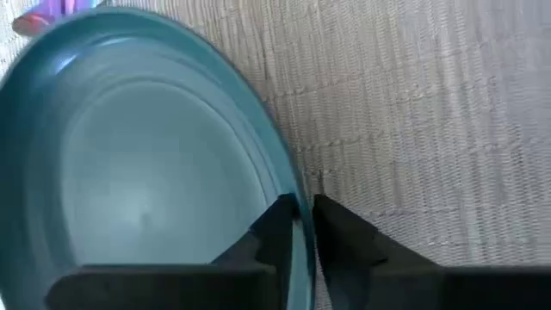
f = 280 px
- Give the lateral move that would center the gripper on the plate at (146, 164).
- 7.8 cm left.
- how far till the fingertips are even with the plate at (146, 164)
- Approximately 3.7 cm.
